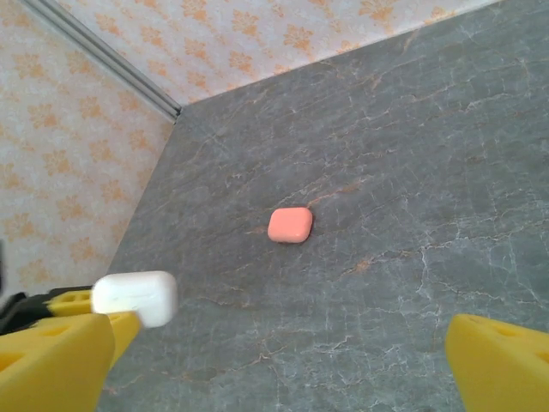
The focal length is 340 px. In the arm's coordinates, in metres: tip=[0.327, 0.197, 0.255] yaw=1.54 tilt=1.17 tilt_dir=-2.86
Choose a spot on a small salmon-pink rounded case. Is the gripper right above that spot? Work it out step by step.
Small salmon-pink rounded case: pixel (290, 223)
Where the gripper would land: (466, 396)
Error right in the image ≈ -0.137 m
Error up in the image ≈ 0.192 m
Image right, in the arm's axes = (cos(yaw), sin(yaw)) = (cos(1.54), sin(1.54)) = (0.031, 1.000)
Image up, in the arm's axes = (-sin(yaw), cos(yaw)) = (-1.000, 0.031)
Move = error right × image right + error up × image up = -0.137 × (0.031, 1.000) + 0.192 × (-1.000, 0.031) = (-0.196, -0.131) m
Target = tip + move = (0.327, 0.197) + (-0.196, -0.131) = (0.131, 0.066) m
Length of the move = √((-0.196)² + (-0.131)²) = 0.236 m
Lined up (within 0.02 m)? 0.236 ≥ 0.02, so no
